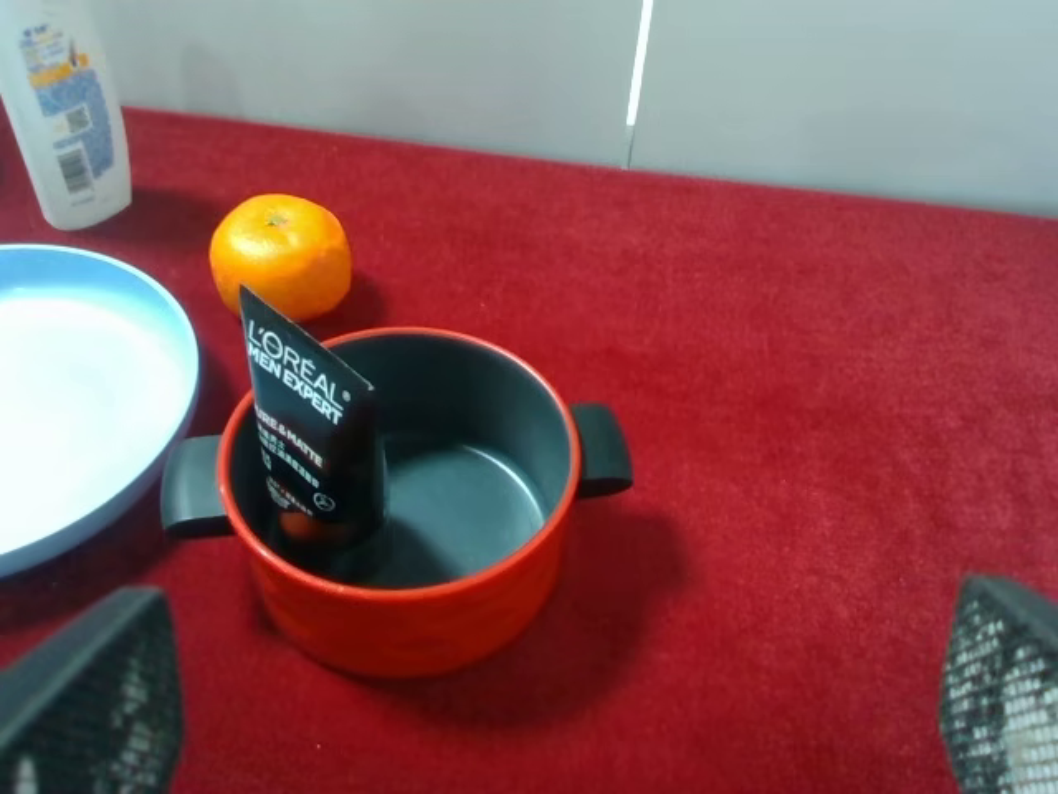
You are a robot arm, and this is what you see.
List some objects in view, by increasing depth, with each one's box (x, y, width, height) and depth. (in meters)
1. red pot: [162, 328, 469, 349], 0.489 m
2. white plate: [0, 245, 198, 331], 0.520 m
3. white plastic bottle: [0, 0, 131, 230], 0.544 m

